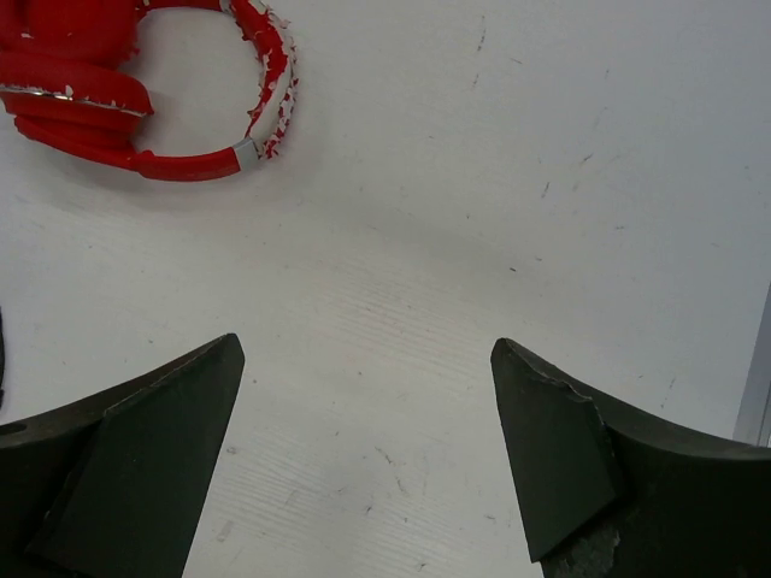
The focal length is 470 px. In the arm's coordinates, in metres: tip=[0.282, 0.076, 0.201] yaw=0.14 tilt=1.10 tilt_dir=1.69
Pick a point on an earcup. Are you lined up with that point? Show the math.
Earcup: at (84, 102)
Going straight down, the gripper lands at: (363, 376)
Error right in the picture ~ -0.176 m
Error up in the picture ~ 0.161 m
Picture right, in the arm's axes = (cos(yaw), sin(yaw)) = (cos(0.14), sin(0.14)) = (0.990, 0.140)
Picture up, in the arm's axes = (-sin(yaw), cos(yaw)) = (-0.140, 0.990)
Move = error right * picture right + error up * picture up = -0.176 * (0.990, 0.140) + 0.161 * (-0.140, 0.990) = (-0.197, 0.135) m
New position = tip + move = (0.282, 0.076) + (-0.197, 0.135) = (0.085, 0.211) m
Distance to move = sqrt((-0.197)**2 + 0.135**2) = 0.239 m
Lined up (within 0.02 m)? 0.239 >= 0.02, so no
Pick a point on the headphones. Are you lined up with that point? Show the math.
Headphones: at (63, 48)
Going straight down, the gripper lands at: (363, 376)
Error right in the picture ~ -0.193 m
Error up in the picture ~ 0.198 m
Picture right, in the arm's axes = (cos(yaw), sin(yaw)) = (cos(0.14), sin(0.14)) = (0.990, 0.140)
Picture up, in the arm's axes = (-sin(yaw), cos(yaw)) = (-0.140, 0.990)
Move = error right * picture right + error up * picture up = -0.193 * (0.990, 0.140) + 0.198 * (-0.140, 0.990) = (-0.219, 0.169) m
New position = tip + move = (0.282, 0.076) + (-0.219, 0.169) = (0.063, 0.245) m
Distance to move = sqrt((-0.219)**2 + 0.169**2) = 0.277 m
Lined up (within 0.02 m)? 0.277 >= 0.02, so no
